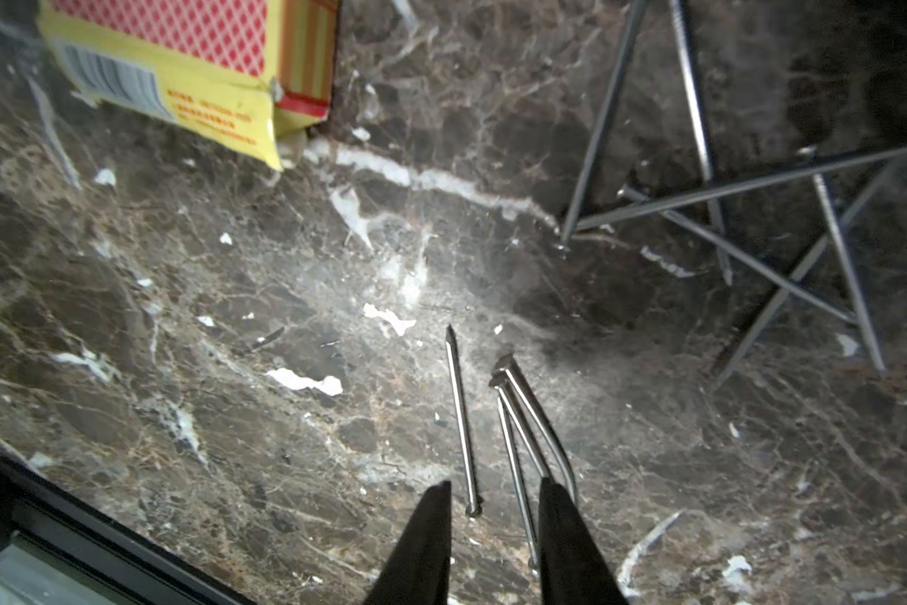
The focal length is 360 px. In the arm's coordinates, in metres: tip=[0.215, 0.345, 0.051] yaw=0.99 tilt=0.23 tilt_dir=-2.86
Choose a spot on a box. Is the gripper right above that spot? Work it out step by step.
Box: pixel (196, 42)
Going straight down, the gripper lands at: (510, 412)
Gap right in the image: about -0.075 m
Gap up in the image: about 0.104 m
Image right, in the arm's axes = (cos(yaw), sin(yaw)) = (cos(0.99), sin(0.99)) = (0.549, 0.836)
Image up, in the arm's axes = (-sin(yaw), cos(yaw)) = (-0.836, 0.549)
Move = gap right * image right + gap up * image up = -0.075 * (0.549, 0.836) + 0.104 * (-0.836, 0.549) = (-0.128, -0.006) m
New position = tip + move = (0.215, 0.345) + (-0.128, -0.006) = (0.087, 0.339) m
Length of the move = sqrt((-0.128)^2 + (-0.006)^2) = 0.128 m
Lined up (within 0.02 m)? 0.128 >= 0.02, so no
